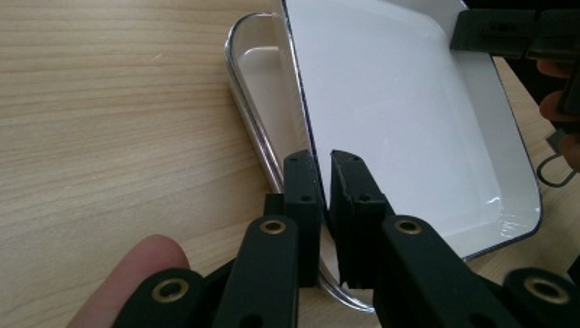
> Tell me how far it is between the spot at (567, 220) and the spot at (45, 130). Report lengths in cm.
36.6 cm
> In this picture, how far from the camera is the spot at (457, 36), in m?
0.197 m
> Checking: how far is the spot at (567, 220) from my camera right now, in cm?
26.4 cm
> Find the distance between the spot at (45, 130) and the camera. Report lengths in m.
0.119 m
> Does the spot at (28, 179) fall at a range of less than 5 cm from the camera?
No
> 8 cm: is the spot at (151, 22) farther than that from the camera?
Yes
